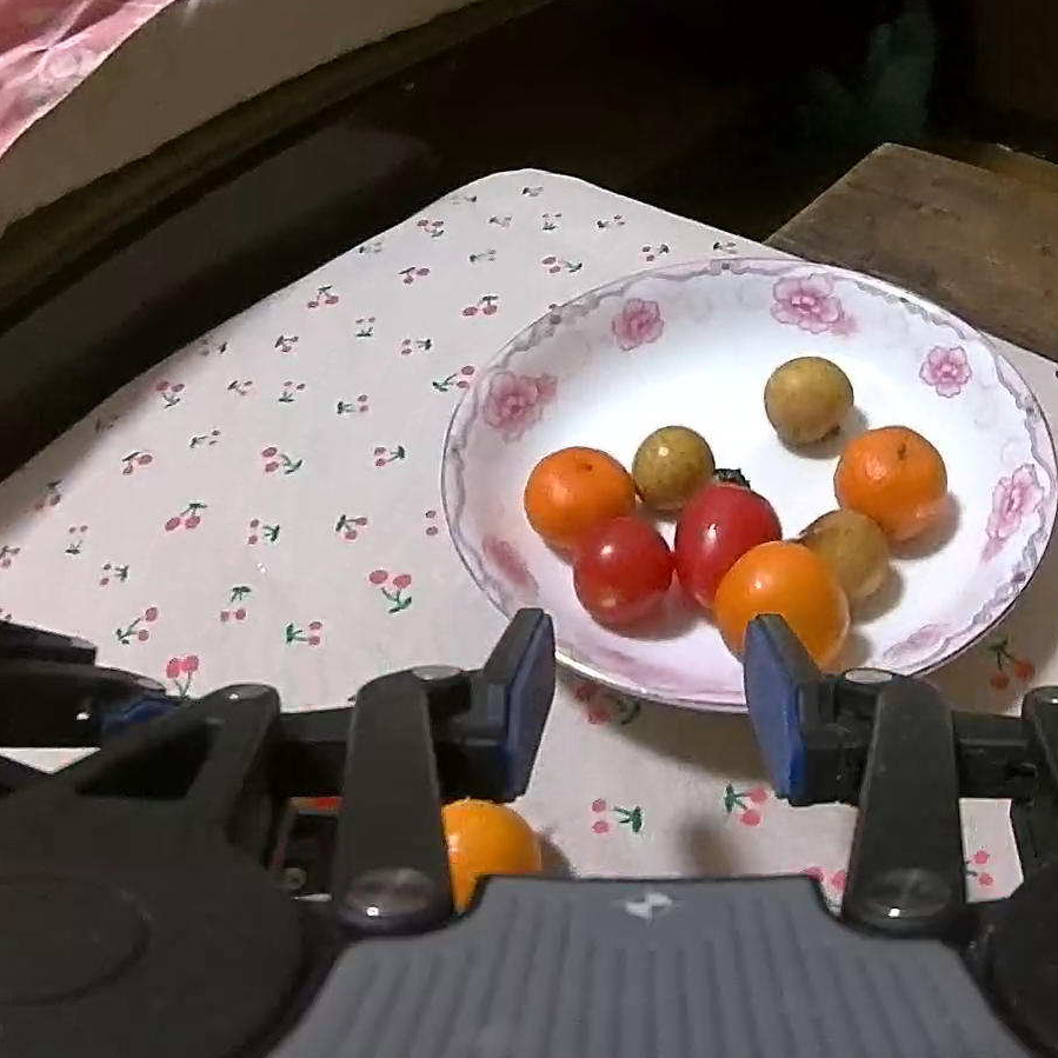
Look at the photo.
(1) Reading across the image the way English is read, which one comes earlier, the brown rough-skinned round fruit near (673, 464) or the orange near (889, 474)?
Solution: the brown rough-skinned round fruit
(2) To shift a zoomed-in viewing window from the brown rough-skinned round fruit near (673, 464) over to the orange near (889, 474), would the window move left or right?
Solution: right
